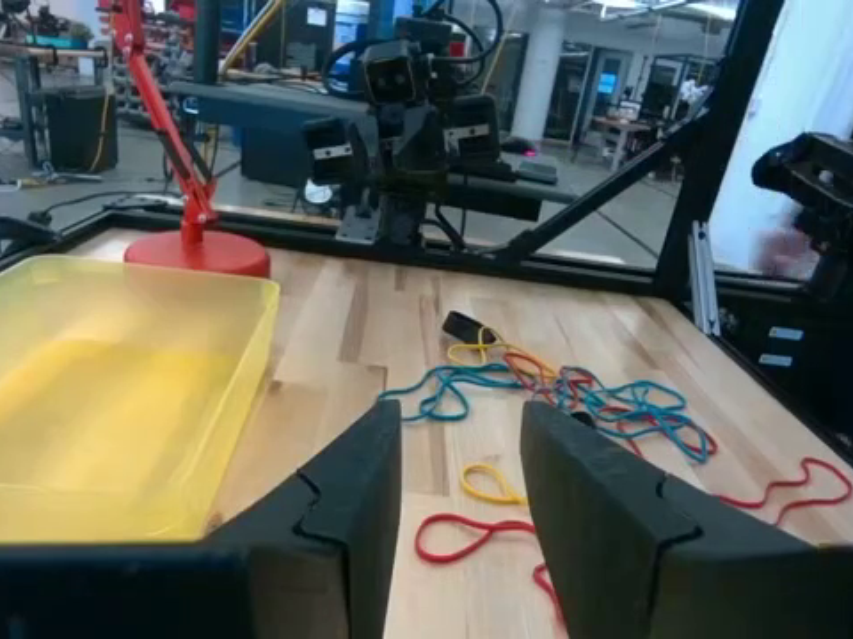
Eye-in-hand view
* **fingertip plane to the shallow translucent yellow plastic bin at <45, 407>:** 6.7 in.
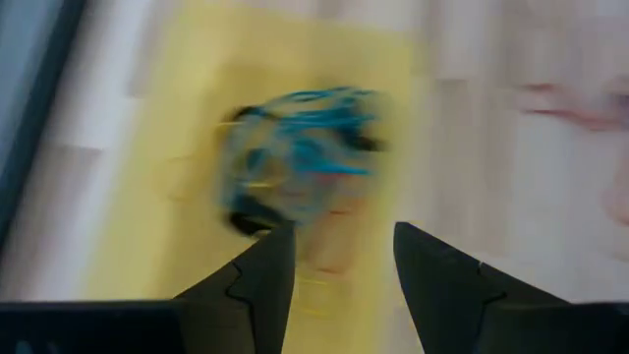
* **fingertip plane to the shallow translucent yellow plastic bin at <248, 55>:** 8.7 in.
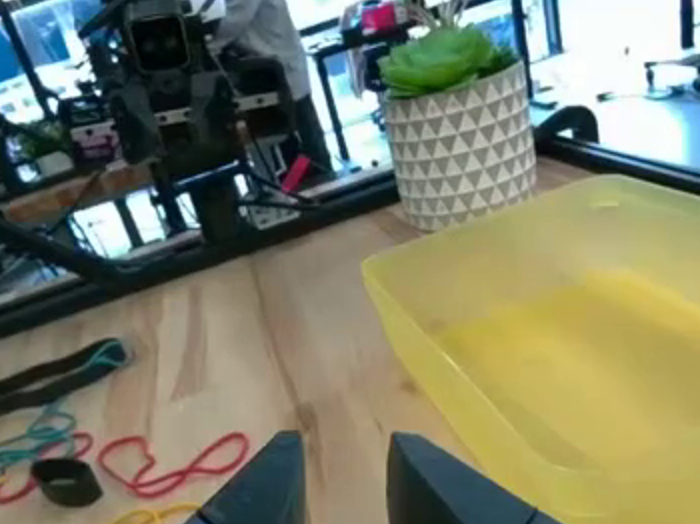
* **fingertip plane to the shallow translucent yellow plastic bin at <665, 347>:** 9.7 in.
